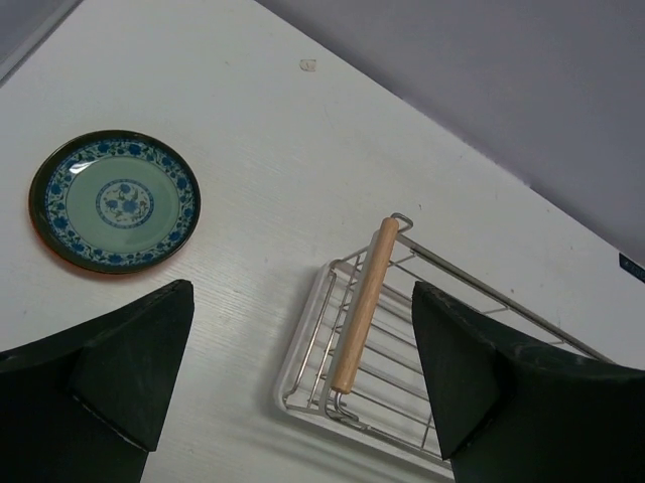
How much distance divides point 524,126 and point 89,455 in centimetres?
71.2

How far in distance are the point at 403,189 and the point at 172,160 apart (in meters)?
0.328

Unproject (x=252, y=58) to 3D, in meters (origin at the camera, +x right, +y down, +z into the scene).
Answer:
(-0.086, -0.257, 0.540)

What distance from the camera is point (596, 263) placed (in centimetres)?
74.1

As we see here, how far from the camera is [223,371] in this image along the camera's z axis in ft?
1.347

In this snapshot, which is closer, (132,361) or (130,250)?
(132,361)

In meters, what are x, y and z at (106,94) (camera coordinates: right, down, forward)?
(-0.235, -0.171, 0.441)

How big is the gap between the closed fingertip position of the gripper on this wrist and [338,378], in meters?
0.149

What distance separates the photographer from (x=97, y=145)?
402 mm

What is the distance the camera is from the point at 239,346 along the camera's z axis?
42.5cm

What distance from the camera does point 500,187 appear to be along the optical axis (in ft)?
2.245

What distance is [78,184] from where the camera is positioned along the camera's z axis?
389 millimetres

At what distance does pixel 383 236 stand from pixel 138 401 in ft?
0.818

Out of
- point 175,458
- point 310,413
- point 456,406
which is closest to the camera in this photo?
point 456,406

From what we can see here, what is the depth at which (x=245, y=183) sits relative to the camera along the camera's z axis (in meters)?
0.482

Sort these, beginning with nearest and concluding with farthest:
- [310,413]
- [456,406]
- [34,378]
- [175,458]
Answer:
[34,378], [456,406], [175,458], [310,413]

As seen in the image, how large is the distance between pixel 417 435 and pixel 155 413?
43.5 cm

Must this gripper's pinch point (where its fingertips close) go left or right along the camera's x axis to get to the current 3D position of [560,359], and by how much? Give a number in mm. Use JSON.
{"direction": "right", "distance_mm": 52}

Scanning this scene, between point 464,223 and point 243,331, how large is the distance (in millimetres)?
388

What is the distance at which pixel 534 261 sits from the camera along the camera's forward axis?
66.7cm

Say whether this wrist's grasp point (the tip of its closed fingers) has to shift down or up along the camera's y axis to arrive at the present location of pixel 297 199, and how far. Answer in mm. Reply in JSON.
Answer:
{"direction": "up", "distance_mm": 75}

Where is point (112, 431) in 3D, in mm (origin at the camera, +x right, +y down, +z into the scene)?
(-48, 44, 92)

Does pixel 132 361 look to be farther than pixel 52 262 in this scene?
No

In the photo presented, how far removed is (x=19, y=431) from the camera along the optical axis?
64 mm

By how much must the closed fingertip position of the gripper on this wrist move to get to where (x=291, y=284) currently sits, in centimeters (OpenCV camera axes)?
(-2.2, 2.9, 32.2)

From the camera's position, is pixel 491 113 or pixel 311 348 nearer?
pixel 311 348

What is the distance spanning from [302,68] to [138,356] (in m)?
0.550
